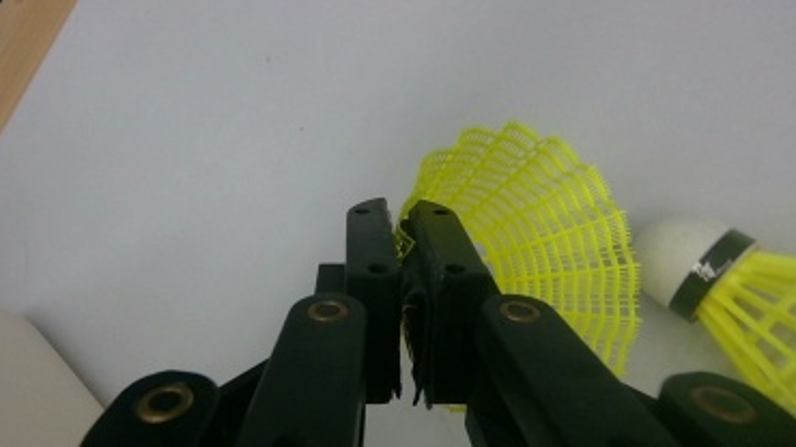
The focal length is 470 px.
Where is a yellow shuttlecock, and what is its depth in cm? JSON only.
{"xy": [743, 289], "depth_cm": 11.3}
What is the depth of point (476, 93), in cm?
16.9
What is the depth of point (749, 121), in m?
0.14
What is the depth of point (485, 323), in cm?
7.7
